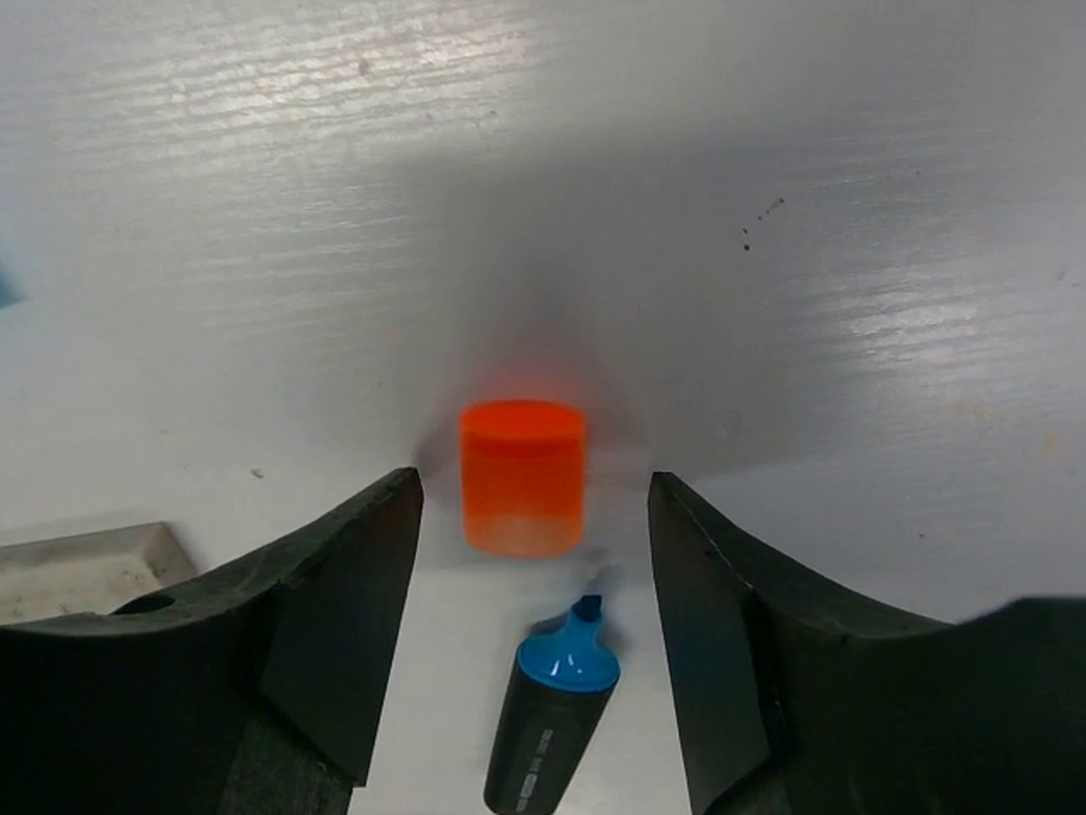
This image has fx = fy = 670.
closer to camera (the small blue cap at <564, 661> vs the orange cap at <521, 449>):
the orange cap
